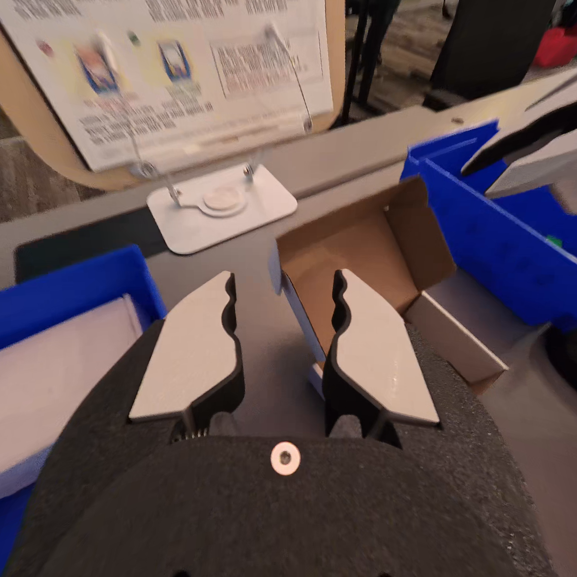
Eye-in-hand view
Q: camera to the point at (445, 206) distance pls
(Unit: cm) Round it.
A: 34 cm
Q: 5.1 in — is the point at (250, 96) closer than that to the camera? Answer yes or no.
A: No
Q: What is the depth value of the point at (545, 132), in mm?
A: 182 mm
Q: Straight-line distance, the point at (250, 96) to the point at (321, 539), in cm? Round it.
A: 33 cm
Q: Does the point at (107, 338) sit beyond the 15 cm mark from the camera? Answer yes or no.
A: Yes
